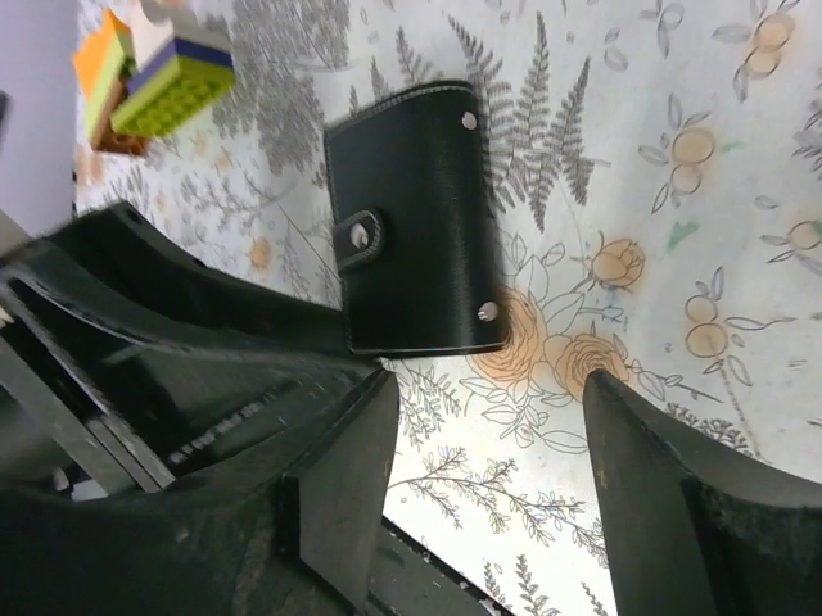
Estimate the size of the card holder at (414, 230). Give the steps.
Real size ≈ 10.3 cm
Edge pixels: (395, 93), (428, 354)
Size in pixels = √((428 − 395)² + (354 − 93)²) = 263 px
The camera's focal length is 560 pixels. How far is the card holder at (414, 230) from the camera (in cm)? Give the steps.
Distance from the camera = focal length × real size / size in pixels = 560 × 10.3 / 263 = 21.9 cm
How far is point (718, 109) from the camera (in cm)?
16.8
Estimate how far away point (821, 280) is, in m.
0.156
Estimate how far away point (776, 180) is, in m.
0.160
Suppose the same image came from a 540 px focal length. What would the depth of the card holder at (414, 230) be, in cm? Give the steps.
Distance from the camera = focal length × real size / size in pixels = 540 × 10.3 / 263 = 21.1 cm
